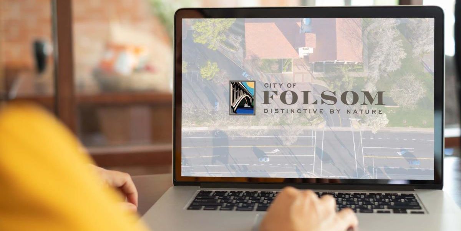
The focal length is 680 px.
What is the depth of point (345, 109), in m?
0.881
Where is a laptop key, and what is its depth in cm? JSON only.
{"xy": [403, 207], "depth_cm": 79.4}
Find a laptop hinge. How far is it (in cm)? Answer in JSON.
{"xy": [310, 186], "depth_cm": 87.9}
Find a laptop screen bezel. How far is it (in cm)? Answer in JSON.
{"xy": [313, 13], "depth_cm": 88.7}
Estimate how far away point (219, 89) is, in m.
0.893
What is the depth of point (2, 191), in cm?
47.6
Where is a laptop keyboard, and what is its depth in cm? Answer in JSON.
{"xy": [340, 198], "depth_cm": 83.5}
